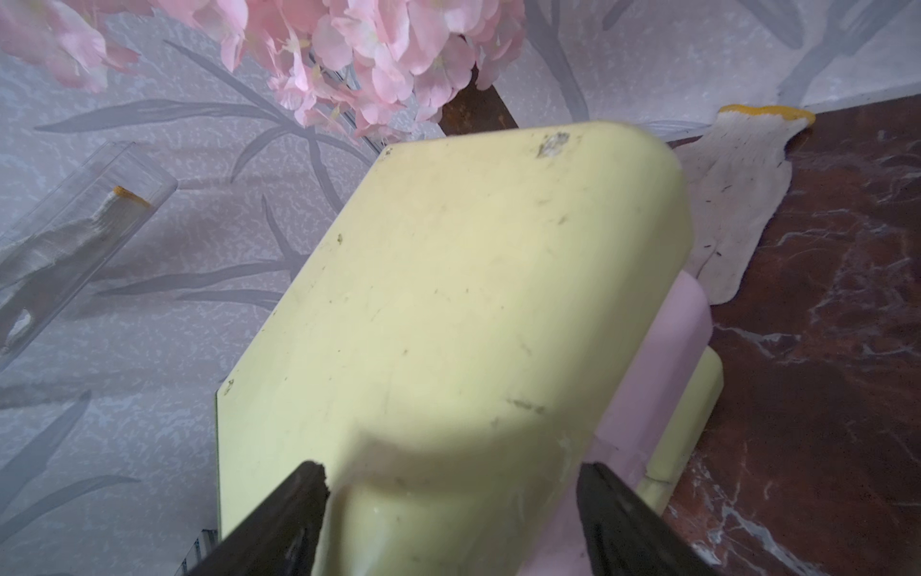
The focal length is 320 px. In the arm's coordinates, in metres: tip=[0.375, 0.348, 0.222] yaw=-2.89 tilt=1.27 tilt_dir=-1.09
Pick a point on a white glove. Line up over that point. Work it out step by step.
White glove: at (737, 199)
Going straight down, the gripper lands at: (451, 475)
Offset right in the image ≈ 0.170 m
Offset up in the image ≈ 0.227 m
Image right, in the arm's axes = (cos(yaw), sin(yaw)) = (cos(-2.89), sin(-2.89)) = (-0.969, -0.249)
Image up, in the arm's axes = (-sin(yaw), cos(yaw)) = (0.249, -0.969)
Move = offset right × image right + offset up × image up = 0.170 × (-0.969, -0.249) + 0.227 × (0.249, -0.969) = (-0.108, -0.262) m
Goal = tip + move = (0.375, 0.348) + (-0.108, -0.262) = (0.267, 0.086) m
Distance to move = √((-0.108)² + (-0.262)²) = 0.283 m
Lined up before moving (within 0.02 m)? 0.283 ≥ 0.02, so no
